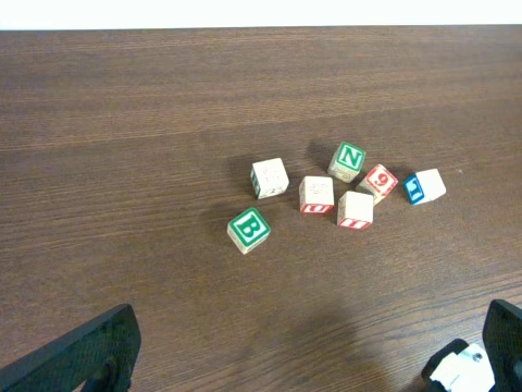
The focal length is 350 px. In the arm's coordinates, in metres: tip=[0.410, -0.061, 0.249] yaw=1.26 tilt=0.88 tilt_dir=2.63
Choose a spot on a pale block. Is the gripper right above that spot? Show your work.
Pale block: pixel (268, 178)
Where the gripper would land: (247, 339)
Gap right in the image ≈ 0.007 m
Gap up in the image ≈ 0.152 m
Image right, in the arm's axes = (cos(yaw), sin(yaw)) = (cos(1.26), sin(1.26)) = (0.306, 0.952)
Image up, in the arm's axes = (-sin(yaw), cos(yaw)) = (-0.952, 0.306)
Move = gap right × image right + gap up × image up = 0.007 × (0.306, 0.952) + 0.152 × (-0.952, 0.306) = (-0.143, 0.053) m
Goal = tip + move = (0.410, -0.061) + (-0.143, 0.053) = (0.267, -0.008) m
Distance to move = √((-0.143)² + 0.053²) = 0.153 m
Lined up (within 0.02 m)? 0.153 ≥ 0.02, so no
